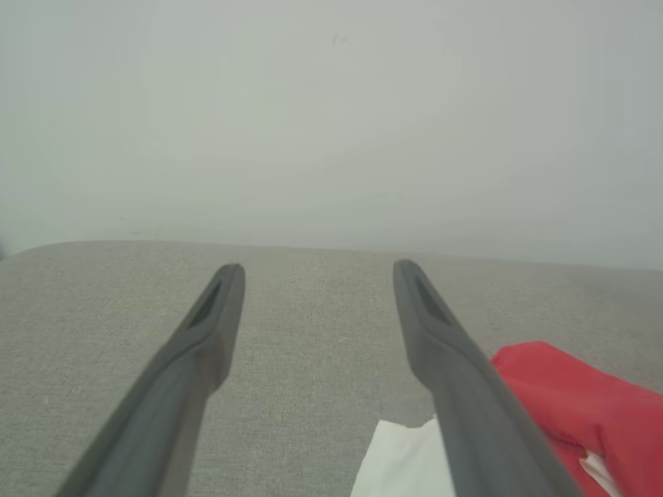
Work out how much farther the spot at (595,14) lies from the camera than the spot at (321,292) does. approximately 13 cm
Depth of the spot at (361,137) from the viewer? approximately 62 cm
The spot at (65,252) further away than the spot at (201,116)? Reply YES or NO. NO
